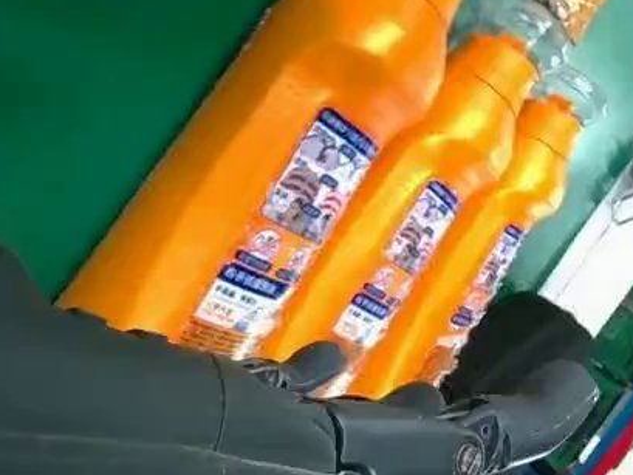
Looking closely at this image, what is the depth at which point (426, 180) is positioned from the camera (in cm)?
34.9

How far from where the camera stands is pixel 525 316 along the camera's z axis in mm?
672

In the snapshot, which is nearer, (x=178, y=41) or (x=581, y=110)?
(x=178, y=41)

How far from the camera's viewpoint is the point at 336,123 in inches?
10.76

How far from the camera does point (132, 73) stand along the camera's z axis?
26.8cm

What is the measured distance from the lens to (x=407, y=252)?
0.362m

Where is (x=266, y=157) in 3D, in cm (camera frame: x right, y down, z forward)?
(-1.8, -3.1, 26.6)

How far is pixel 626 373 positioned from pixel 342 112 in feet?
7.967

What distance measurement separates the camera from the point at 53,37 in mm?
240

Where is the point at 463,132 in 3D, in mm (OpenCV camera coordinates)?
(78, -56, 346)

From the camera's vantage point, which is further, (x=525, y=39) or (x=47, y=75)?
(x=525, y=39)

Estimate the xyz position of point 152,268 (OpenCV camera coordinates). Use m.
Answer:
(-0.062, 0.012, 0.274)

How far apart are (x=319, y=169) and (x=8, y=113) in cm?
11.0

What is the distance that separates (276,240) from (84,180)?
7.7cm

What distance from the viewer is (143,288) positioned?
275 mm

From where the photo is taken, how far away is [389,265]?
356mm

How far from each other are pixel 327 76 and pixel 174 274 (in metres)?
0.098

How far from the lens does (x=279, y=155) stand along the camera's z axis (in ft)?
0.876

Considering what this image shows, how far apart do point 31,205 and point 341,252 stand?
5.50 inches

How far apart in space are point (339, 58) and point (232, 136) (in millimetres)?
51

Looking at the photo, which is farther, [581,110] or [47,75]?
[581,110]
